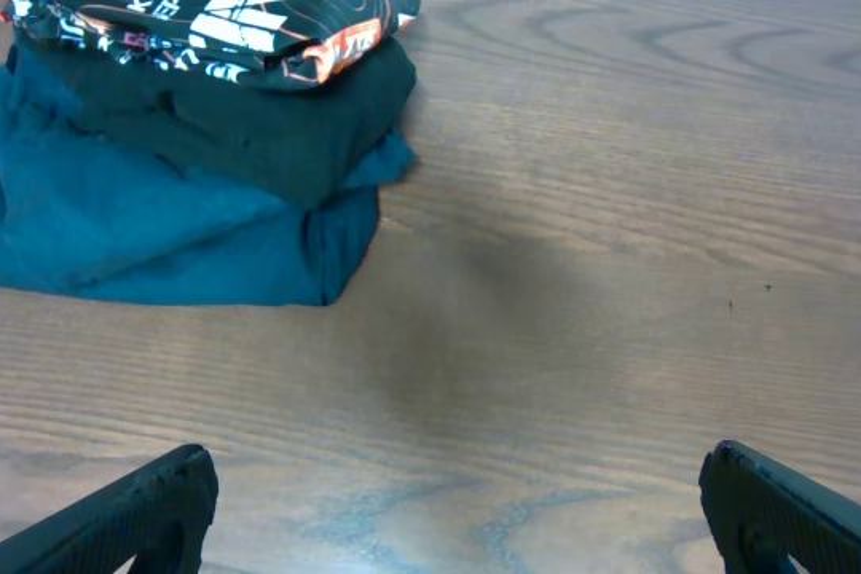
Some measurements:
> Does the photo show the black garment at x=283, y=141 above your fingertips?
Yes.
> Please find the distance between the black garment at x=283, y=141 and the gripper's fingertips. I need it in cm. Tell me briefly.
Close to 27.4 cm.
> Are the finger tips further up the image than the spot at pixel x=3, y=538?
Yes.
